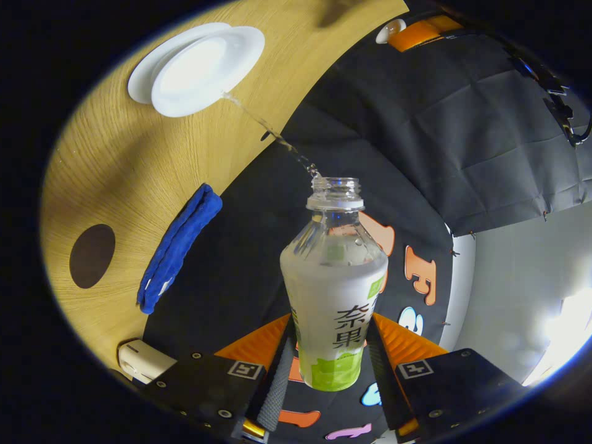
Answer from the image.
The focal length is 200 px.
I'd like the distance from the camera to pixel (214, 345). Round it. Roughly 0.38 metres from the viewpoint.
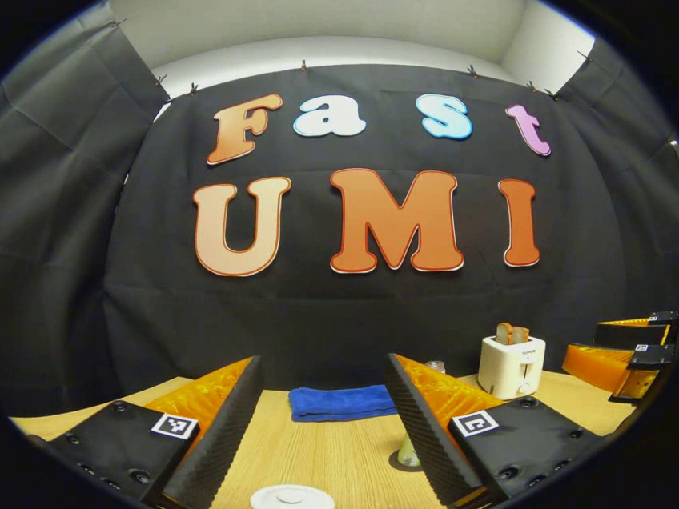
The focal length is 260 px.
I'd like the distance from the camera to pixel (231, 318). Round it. Roughly 0.66 metres from the viewpoint.
